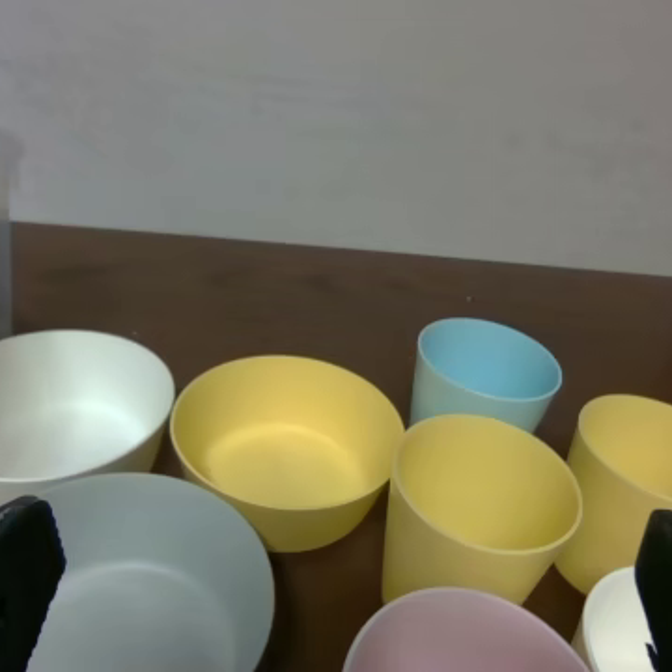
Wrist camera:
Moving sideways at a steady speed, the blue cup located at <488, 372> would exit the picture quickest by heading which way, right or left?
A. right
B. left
A. right
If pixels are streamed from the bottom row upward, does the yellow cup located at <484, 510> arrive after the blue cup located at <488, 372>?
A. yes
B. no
B. no
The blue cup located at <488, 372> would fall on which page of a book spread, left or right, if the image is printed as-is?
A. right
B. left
A. right
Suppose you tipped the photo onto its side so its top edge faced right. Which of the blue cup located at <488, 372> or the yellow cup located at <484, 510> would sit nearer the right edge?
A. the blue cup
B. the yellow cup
A. the blue cup
